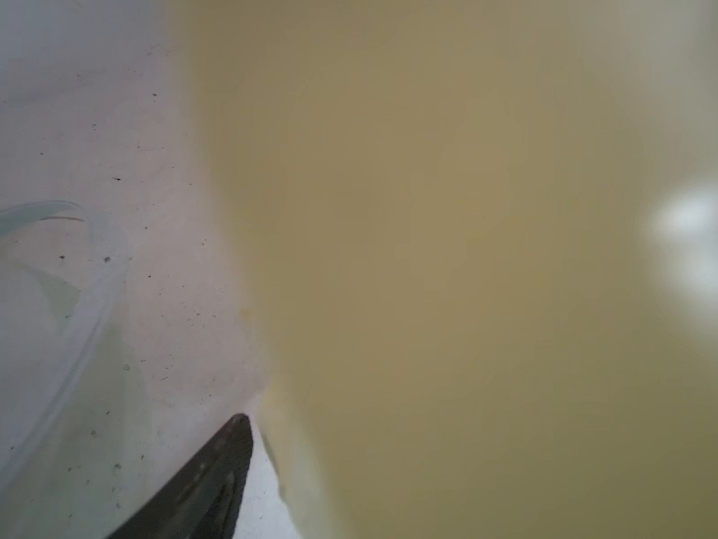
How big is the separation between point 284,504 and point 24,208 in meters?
0.21

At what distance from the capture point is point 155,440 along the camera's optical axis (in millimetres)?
155

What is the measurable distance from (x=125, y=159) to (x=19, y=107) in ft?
0.21

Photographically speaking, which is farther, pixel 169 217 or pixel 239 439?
pixel 169 217

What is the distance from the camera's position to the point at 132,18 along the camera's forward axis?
241 mm

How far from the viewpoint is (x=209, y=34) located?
0.854 ft

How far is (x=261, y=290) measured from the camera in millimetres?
197

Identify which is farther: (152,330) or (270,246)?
(270,246)

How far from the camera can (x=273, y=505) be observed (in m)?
0.16

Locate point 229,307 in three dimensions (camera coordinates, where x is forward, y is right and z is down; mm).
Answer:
(188, -78, 21)

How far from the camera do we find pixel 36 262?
166 millimetres

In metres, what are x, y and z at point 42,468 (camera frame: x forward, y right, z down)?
(0.140, -0.138, 0.081)

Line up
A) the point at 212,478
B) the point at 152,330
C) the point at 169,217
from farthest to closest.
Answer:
the point at 169,217 > the point at 152,330 > the point at 212,478

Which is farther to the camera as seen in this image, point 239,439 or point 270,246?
point 270,246

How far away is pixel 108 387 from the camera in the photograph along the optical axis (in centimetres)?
15.7

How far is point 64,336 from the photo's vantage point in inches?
6.24

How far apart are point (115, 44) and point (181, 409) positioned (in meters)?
0.25

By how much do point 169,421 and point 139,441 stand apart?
0.01 metres

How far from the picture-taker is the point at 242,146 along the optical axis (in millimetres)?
231

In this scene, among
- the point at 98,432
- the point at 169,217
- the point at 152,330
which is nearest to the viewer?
the point at 98,432

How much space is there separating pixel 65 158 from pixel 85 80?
0.205 ft

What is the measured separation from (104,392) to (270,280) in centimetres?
9.5

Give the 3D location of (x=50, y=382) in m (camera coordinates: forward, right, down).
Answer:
(0.151, -0.146, 0.050)
